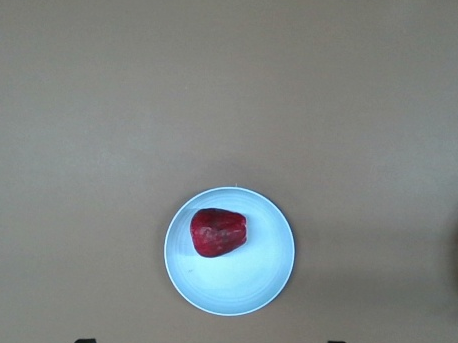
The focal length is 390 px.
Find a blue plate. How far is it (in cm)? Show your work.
Position in the image: (234, 283)
Endpoints: (165, 251), (294, 251)
Span in the image = 294 - 165 = 129 px
Real span ≈ 19.8 cm
Distance from the camera = focal length * real span / span in the image = 390 * 19.8 / 129 = 59.9 cm
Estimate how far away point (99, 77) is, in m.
0.599
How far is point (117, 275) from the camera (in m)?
0.622
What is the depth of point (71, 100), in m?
0.601
